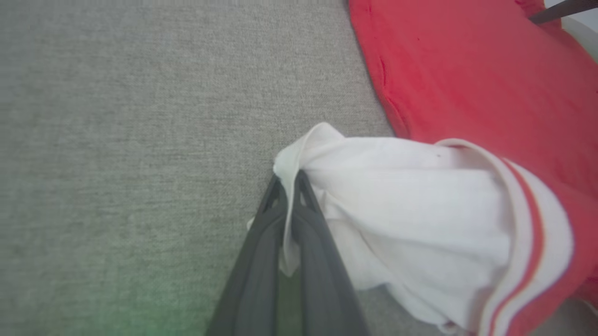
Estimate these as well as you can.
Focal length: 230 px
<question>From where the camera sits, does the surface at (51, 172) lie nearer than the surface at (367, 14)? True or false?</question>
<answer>True.</answer>
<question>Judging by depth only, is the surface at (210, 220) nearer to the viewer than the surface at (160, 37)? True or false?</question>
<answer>True.</answer>
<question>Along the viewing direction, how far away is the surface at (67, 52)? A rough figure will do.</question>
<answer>10 cm.</answer>
